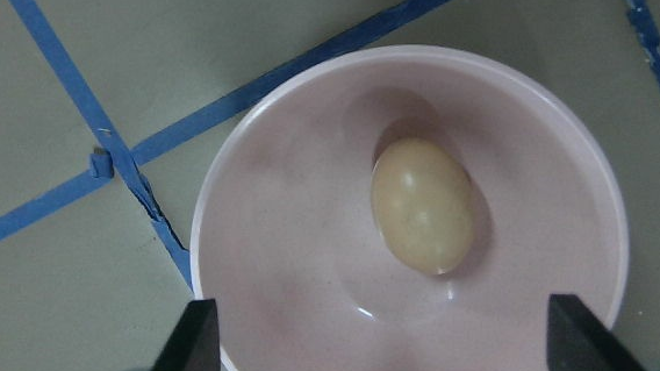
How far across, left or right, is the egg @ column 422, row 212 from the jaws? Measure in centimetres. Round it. 2 centimetres right
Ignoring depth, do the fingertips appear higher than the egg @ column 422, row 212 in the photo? No
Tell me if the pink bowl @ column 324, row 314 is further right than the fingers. No
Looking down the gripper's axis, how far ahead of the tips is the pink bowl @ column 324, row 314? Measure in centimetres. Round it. Roughly 7 centimetres
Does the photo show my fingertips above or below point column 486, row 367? Above
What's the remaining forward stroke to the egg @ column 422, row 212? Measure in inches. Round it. Roughly 2 inches
